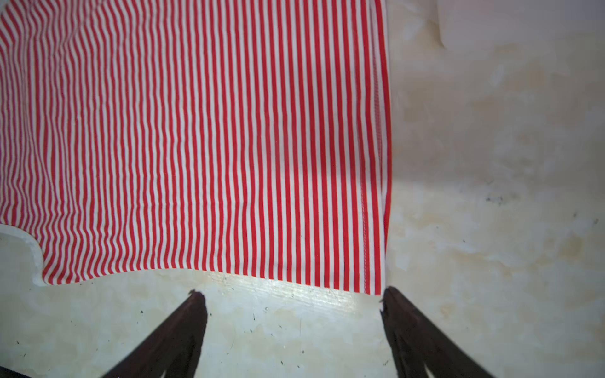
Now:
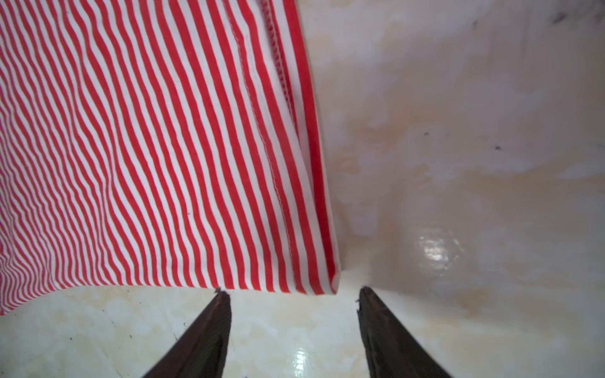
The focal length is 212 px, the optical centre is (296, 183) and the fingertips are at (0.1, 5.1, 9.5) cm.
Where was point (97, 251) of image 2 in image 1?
[215, 245]
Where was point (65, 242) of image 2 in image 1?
[182, 233]
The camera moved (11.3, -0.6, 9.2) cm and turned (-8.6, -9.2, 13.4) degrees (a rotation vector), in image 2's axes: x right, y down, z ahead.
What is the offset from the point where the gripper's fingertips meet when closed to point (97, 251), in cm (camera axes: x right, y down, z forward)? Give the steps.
Match in image 1: (215, 245)
Lens distortion: small
Corrected for the turn = (215, 245) rotated by (8.6, 9.2, -13.4) degrees = (265, 222)
Disparity in x = 265 - 97 = 168 px
Pixels from centre = 265 - 296 = -31 px
Depth = (focal length × move right - pixels from centre × move ahead) / disparity = (212 × 11.3 - (-31) × 9.2) / 168 = (2395.6 - (-285.2)) / 168 = 2680.8 / 168 = 16.0 cm
Right of the camera ≈ -15.0 cm
Down from the camera ≈ 4.8 cm
From the fingertips = (right, down, depth) - fingertips = (-15.0, 4.8, 16.0) - (0.1, 5.1, 9.5) = (-15.1, -0.3, 6.5) cm
Between the fingers? no
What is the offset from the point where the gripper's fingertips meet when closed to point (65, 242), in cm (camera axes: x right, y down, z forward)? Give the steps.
Match in image 1: (182, 233)
Lens distortion: small
Corrected for the turn = (182, 233) rotated by (8.6, 9.2, -13.4) degrees = (235, 217)
Disparity in x = 235 - 65 = 170 px
Pixels from centre = 235 - 296 = -61 px
Depth = (focal length × move right - pixels from centre × move ahead) / disparity = (212 × 11.3 - (-61) × 9.2) / 170 = (2395.6 - (-561.2)) / 170 = 2956.8 / 170 = 17.4 cm
Right of the camera ≈ -19.0 cm
Down from the camera ≈ 4.6 cm
From the fingertips = (right, down, depth) - fingertips = (-19.0, 4.6, 17.4) - (0.1, 5.1, 9.5) = (-19.1, -0.5, 7.9) cm
Between the fingers? no
